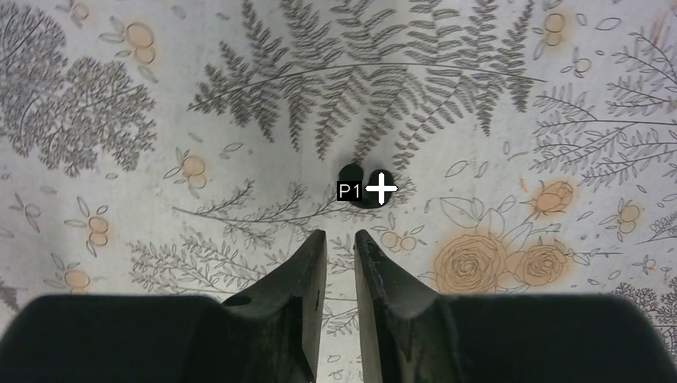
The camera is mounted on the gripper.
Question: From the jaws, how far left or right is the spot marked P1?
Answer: 2.0 cm to the right to line up with the spot marked P1.

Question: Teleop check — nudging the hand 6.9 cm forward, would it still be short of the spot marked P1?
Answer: No.

